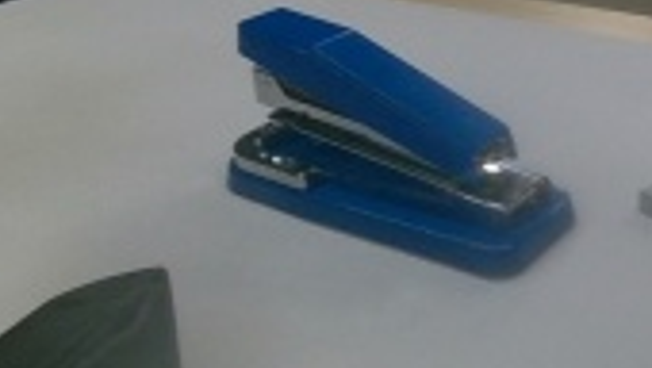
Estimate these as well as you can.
Question: Distance between the spot at pixel (550,166) and the spot at pixel (270,293) please
Report lengths in mm. Format: JSON
Answer: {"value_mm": 121}

Question: Find the distance between the spot at pixel (358,101) and the spot at pixel (565,243). Report lengths in mm. Format: JSON
Answer: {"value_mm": 85}

Question: If I'm looking through this camera, how far away is the spot at pixel (381,193)? Report lengths in mm. Format: JSON
Answer: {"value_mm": 295}

Question: By how much does the camera's distance to the spot at pixel (550,166) exceed its distance to the spot at pixel (270,293)? Report lengths in mm. Format: JSON
Answer: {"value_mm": 45}

Question: How far is the spot at pixel (565,243) from me, looking through this camera? Report lengths in mm. Format: JSON
Answer: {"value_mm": 271}

Question: camera to the spot at pixel (358,101) distance pls
Report lengths in mm. Format: JSON
Answer: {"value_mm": 289}

Question: What is the distance between the camera and the spot at pixel (255,270)? Report lengths in mm. Format: JSON
Answer: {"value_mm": 286}

